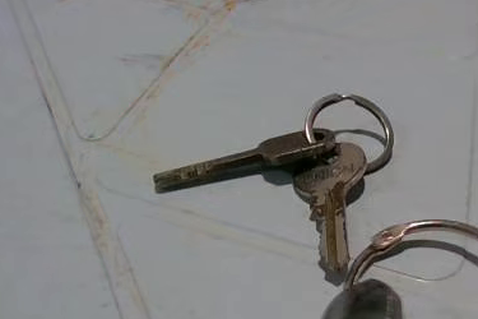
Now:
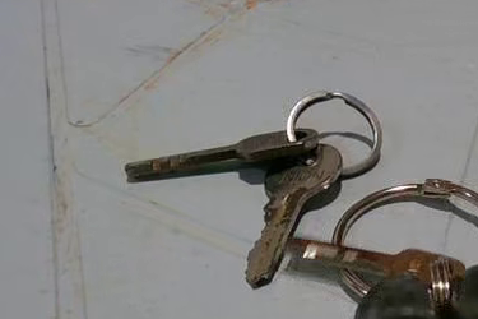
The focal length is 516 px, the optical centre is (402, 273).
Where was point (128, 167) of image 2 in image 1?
[156, 178]
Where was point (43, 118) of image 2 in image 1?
[52, 134]
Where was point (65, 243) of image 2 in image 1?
[111, 256]
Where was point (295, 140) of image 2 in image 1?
[315, 142]
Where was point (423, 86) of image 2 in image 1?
[416, 80]
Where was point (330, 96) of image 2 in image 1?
[341, 98]
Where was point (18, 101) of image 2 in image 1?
[21, 118]
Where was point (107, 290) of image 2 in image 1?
[165, 298]
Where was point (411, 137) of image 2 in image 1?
[415, 131]
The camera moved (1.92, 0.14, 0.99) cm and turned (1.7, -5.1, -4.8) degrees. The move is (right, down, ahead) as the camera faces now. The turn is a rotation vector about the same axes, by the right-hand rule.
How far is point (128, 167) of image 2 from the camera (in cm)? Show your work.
Match in image 1: (156, 178)
Lens distortion: small
Corrected for the turn = (156, 178) rotated by (-1.7, 5.1, 4.8) degrees = (219, 179)
Shift in x = 219 - 128 = 91 px
Pixels from centre = 219 - 402 = -183 px
Depth = (focal length × move right - pixels from centre × move ahead) / shift = (516 × 1.92 - (-183) × 0.99) / 91 = (990.72 - (-181.17)) / 91 = 1171.89 / 91 = 12.9 cm
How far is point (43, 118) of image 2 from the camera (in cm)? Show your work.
Match in image 1: (52, 134)
Lens distortion: small
Corrected for the turn = (52, 134) rotated by (-1.7, 5.1, 4.8) degrees = (129, 132)
Shift in x = 129 - 43 = 86 px
Pixels from centre = 129 - 402 = -273 px
Depth = (focal length × move right - pixels from centre × move ahead) / shift = (516 × 1.92 - (-273) × 0.99) / 86 = (990.72 - (-270.27)) / 86 = 1260.99 / 86 = 14.7 cm
